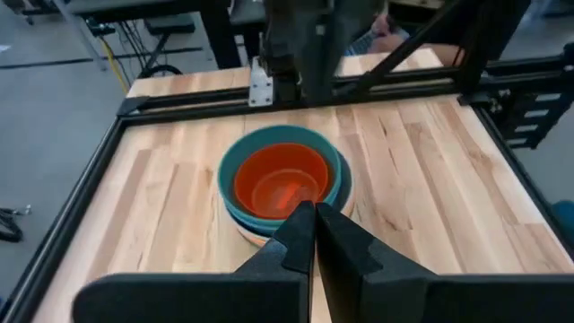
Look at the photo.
Input: How far is the surface at (403,53) from where the picture was taken, in millimeters?
Output: 529
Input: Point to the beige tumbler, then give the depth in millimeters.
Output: no beige tumbler visible
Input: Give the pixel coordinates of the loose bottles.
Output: not in the image
Input: How far does the red-orange bowl lie from the point of view of this shot, in millimeters?
Output: 398
